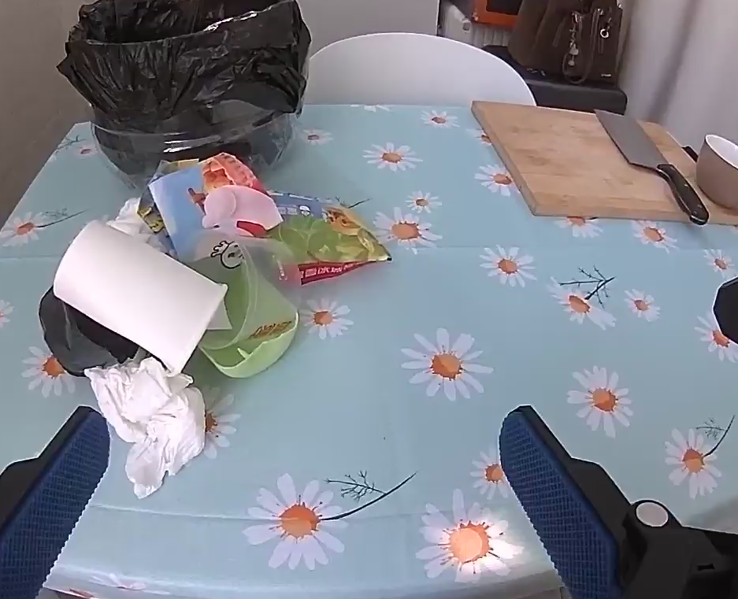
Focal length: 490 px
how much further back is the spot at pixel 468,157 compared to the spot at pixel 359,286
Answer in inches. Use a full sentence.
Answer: The difference in camera distance, the spot at pixel 468,157 minus the spot at pixel 359,286, is 6.4in.
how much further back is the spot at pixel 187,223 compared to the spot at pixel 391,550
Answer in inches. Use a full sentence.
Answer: The difference in camera distance, the spot at pixel 187,223 minus the spot at pixel 391,550, is 2.5in.
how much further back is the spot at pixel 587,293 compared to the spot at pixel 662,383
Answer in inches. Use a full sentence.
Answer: The difference in camera distance, the spot at pixel 587,293 minus the spot at pixel 662,383, is 2.6in.
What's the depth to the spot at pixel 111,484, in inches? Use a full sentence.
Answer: Relative to the camera, the spot at pixel 111,484 sits at a depth of 10.7in.
